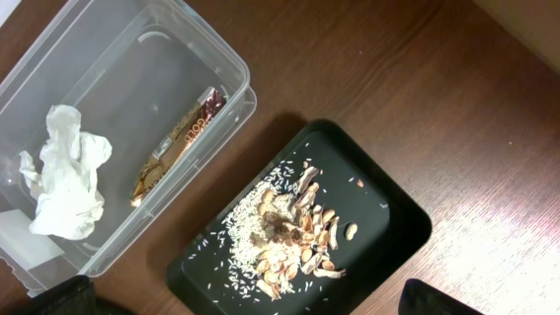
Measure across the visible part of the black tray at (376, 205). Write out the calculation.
Real size ≈ 19.7 cm
Edges: (240, 193), (354, 308)
Size in pixels = √((354 - 240)² + (308 - 193)²) = 162 px
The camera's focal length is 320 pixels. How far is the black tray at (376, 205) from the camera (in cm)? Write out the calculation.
Distance = focal length · real size / size in pixels = 320 · 19.7 / 162 = 38.9 cm
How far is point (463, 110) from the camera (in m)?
0.384
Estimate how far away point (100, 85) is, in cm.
41.2
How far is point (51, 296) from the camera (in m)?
0.077
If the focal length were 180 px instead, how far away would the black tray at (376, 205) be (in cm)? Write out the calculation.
Distance = focal length · real size / size in pixels = 180 · 19.7 / 162 = 21.9 cm
